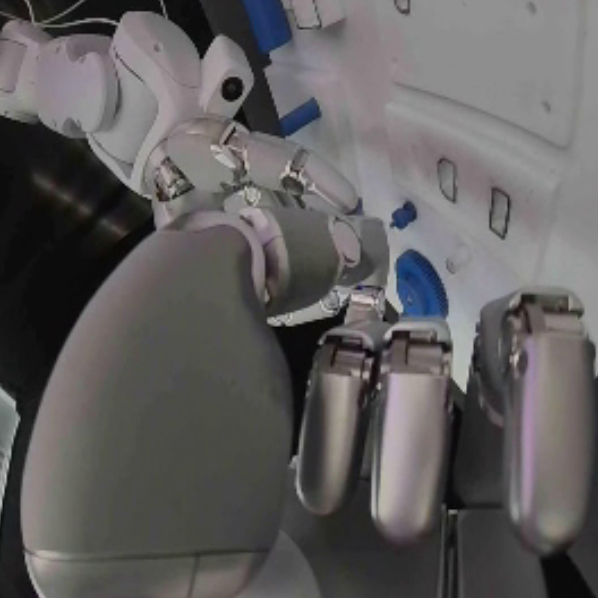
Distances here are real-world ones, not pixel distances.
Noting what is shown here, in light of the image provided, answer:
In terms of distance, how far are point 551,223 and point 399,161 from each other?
110 millimetres

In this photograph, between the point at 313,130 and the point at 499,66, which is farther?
the point at 313,130

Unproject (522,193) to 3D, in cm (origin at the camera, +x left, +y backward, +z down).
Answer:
(-10.5, -12.1, -3.9)

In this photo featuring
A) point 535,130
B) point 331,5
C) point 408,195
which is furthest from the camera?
point 408,195

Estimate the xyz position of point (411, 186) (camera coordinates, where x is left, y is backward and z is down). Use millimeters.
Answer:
(-79, -205, -62)

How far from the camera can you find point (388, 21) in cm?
14.1

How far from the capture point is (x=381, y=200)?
0.880 feet

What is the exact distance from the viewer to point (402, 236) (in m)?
0.264

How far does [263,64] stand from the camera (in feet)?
1.198

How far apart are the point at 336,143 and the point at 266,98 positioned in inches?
8.48

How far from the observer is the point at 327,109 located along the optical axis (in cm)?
24.9

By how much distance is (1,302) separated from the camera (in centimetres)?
74.8

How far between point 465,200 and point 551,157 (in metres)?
0.059

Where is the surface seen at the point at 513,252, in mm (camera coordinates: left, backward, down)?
(-114, -142, -19)

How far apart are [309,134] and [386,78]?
0.444ft

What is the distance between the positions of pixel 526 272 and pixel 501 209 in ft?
0.099

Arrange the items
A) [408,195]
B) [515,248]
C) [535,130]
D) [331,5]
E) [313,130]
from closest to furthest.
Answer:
[535,130], [515,248], [331,5], [408,195], [313,130]

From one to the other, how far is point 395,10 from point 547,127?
0.091m

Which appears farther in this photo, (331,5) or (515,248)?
(331,5)

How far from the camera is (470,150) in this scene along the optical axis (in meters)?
0.140

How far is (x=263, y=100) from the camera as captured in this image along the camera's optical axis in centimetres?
43.2

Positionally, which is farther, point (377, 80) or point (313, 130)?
point (313, 130)

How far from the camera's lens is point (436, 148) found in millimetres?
163
